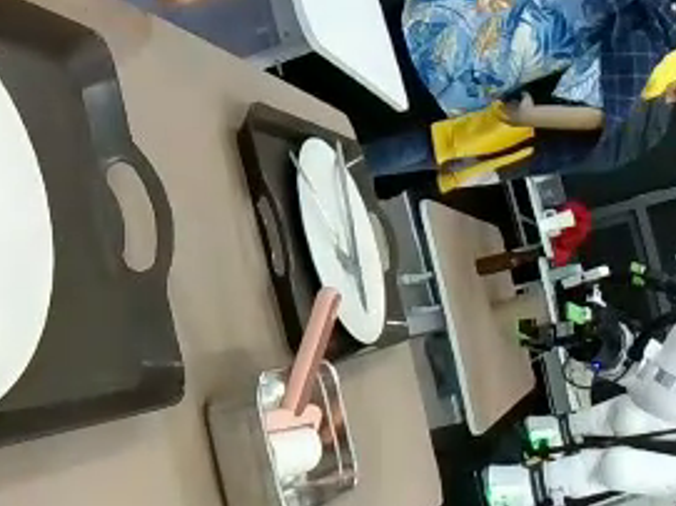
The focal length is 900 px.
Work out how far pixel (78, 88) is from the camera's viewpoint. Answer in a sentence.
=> The camera's distance to pixel (78, 88) comes out to 65.5 centimetres.
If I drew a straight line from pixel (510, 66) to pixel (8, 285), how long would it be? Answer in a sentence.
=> The vector from pixel (510, 66) to pixel (8, 285) has a length of 173.3 centimetres.
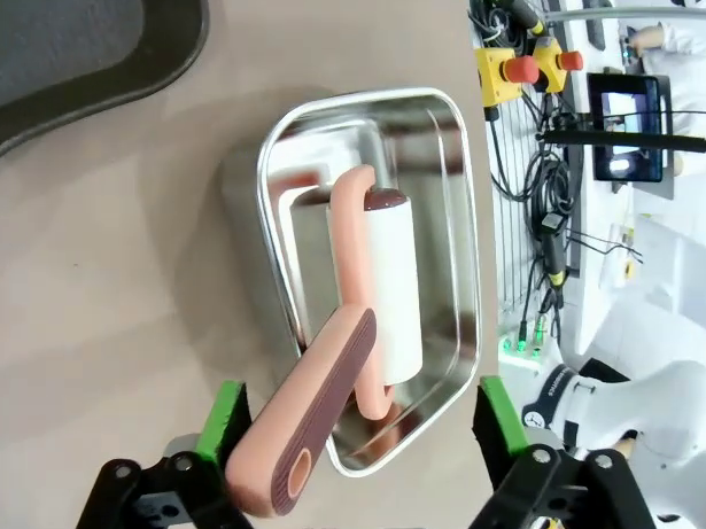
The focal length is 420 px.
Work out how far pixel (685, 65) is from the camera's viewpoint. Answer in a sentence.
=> The camera's distance to pixel (685, 65) comes out to 108.9 centimetres.
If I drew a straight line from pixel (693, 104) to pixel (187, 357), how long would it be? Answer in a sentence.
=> The vector from pixel (693, 104) to pixel (187, 357) has a length of 181.8 centimetres.
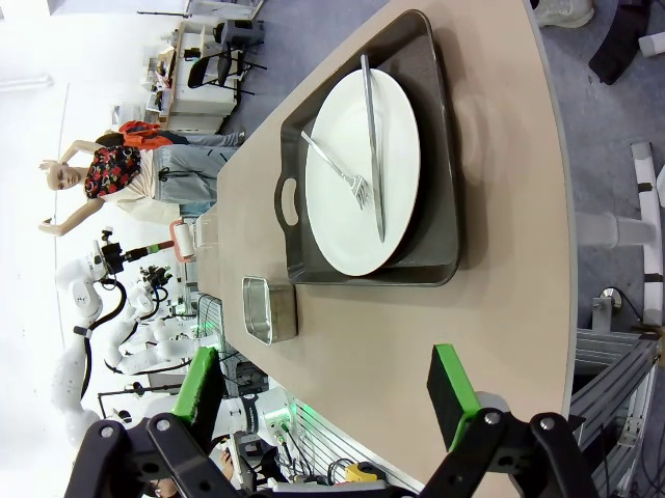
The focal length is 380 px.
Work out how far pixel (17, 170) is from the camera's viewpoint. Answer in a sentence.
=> The camera's distance to pixel (17, 170) comes out to 319.0 centimetres.
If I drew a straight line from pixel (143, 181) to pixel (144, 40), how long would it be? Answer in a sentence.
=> The vector from pixel (143, 181) to pixel (144, 40) has a length of 339.6 centimetres.
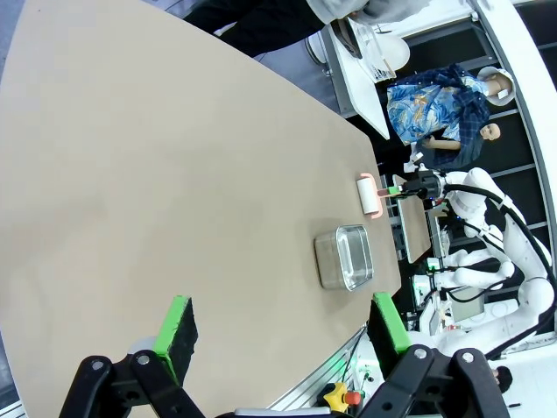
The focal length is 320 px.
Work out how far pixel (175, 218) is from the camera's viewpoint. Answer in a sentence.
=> The camera's distance to pixel (175, 218) comes out to 35.0 centimetres.
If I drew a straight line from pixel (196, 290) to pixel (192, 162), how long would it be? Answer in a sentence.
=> The vector from pixel (196, 290) to pixel (192, 162) has a length of 15.9 centimetres.
